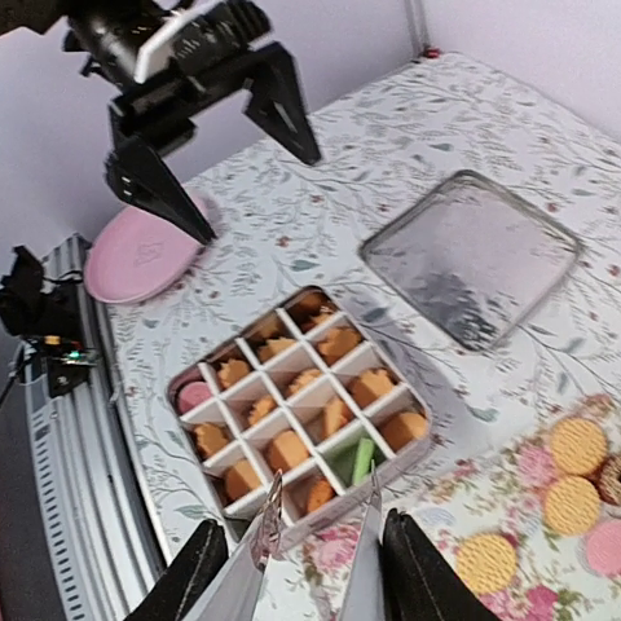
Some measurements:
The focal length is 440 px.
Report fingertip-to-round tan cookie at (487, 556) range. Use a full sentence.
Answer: Right now, the round tan cookie at (487, 556) is 26.4 cm from the gripper tips.
